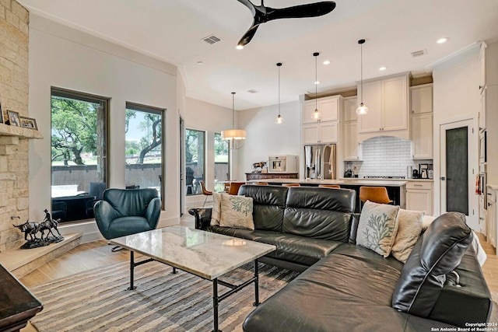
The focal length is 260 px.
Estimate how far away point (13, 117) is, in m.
3.184
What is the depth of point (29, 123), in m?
3.432
